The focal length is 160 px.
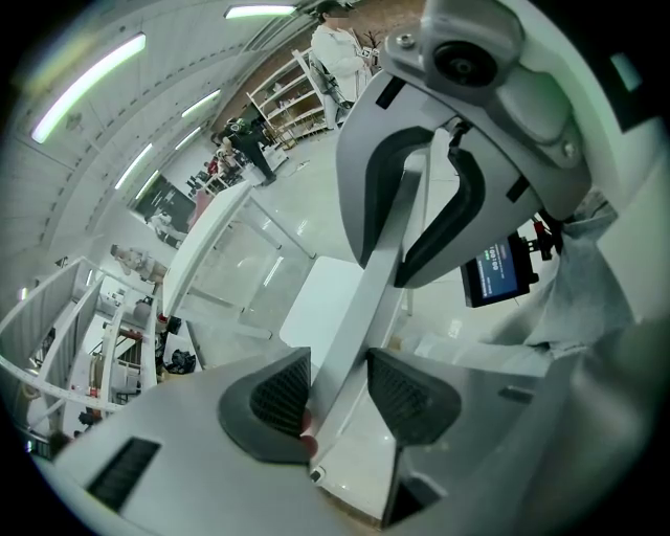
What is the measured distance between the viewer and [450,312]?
779 mm

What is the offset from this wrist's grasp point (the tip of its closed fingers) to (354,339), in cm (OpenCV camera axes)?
(0.3, -0.7, -1.6)

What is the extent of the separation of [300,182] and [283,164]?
4.905 feet

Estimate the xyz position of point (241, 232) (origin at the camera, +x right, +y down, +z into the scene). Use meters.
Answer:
(-1.516, -0.541, 2.258)

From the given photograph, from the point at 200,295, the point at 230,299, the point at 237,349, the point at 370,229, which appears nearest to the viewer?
the point at 370,229

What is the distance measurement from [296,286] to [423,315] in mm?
952

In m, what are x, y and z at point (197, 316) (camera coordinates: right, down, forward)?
(-0.760, 0.272, 0.675)

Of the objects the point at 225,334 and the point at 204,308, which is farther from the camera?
the point at 204,308

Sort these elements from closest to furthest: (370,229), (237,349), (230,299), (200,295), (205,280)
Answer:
(370,229) < (200,295) < (237,349) < (230,299) < (205,280)

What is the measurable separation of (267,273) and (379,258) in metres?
1.589

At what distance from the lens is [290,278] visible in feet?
4.408

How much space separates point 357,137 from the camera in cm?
6.0

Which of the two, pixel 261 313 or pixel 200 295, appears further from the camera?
pixel 261 313

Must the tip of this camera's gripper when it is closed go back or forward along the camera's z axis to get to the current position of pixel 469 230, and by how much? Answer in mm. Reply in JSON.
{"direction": "back", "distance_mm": 50}

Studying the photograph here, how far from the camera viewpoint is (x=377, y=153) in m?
0.062

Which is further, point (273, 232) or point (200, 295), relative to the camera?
point (273, 232)

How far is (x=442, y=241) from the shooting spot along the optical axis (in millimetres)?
71

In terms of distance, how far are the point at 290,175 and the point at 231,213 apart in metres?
2.305

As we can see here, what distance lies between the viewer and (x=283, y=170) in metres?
2.878

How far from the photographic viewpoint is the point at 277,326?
45.94 inches

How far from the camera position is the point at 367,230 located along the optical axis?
8.6cm

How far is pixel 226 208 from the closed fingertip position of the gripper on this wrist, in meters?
0.880

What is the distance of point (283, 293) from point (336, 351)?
51.30 inches

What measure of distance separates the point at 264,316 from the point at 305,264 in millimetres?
584

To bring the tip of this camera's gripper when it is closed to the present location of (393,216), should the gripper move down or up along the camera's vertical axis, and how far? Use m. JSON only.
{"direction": "up", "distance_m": 0.086}

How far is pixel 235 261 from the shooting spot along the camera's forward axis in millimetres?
1937

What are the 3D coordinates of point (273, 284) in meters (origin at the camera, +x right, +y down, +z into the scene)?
(-0.587, 0.162, 1.407)
